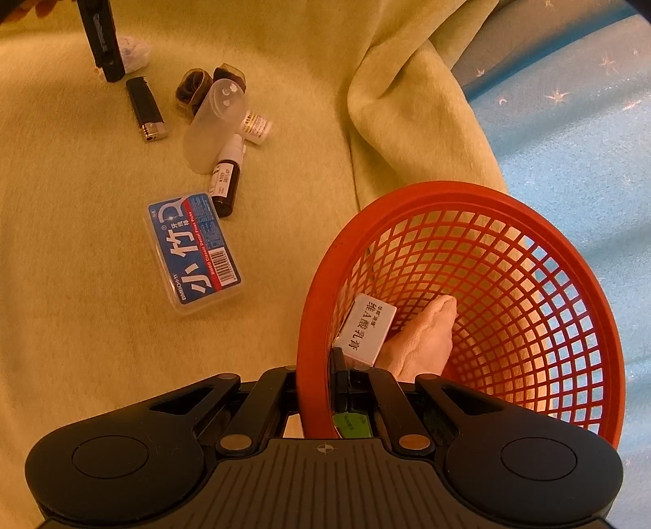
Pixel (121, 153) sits 0.184 meters from the camera.
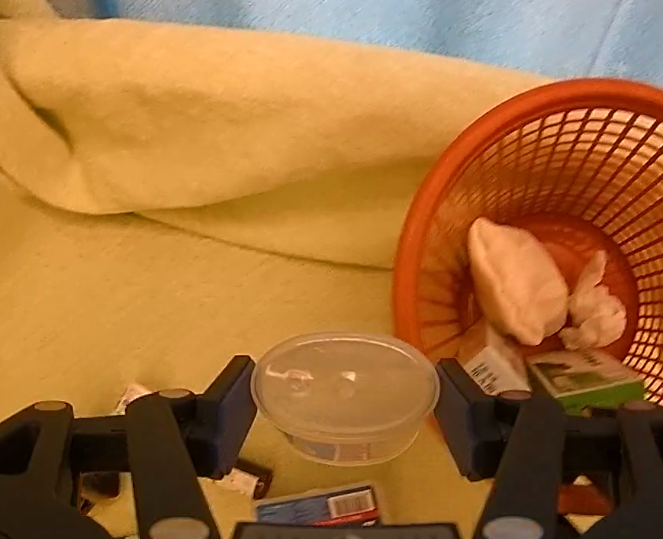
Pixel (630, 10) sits 0.362 meters from the camera.
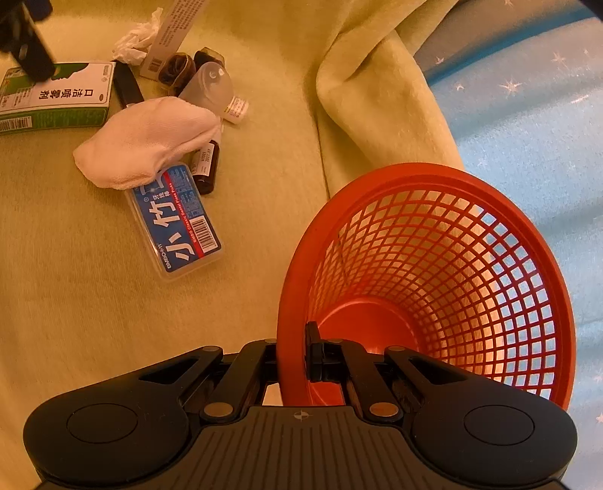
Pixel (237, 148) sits 0.252 meters from the camera.
